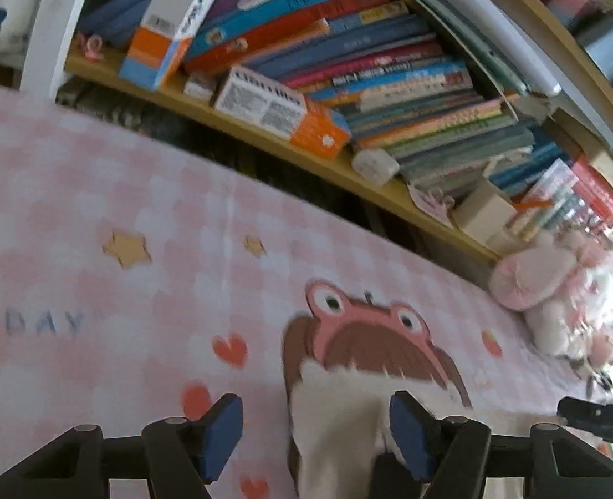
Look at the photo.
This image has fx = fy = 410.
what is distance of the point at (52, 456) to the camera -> 0.07 meters
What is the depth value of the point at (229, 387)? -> 0.23 meters
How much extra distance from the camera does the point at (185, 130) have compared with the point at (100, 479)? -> 0.42 meters
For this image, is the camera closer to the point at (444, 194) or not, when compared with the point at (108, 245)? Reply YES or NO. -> NO
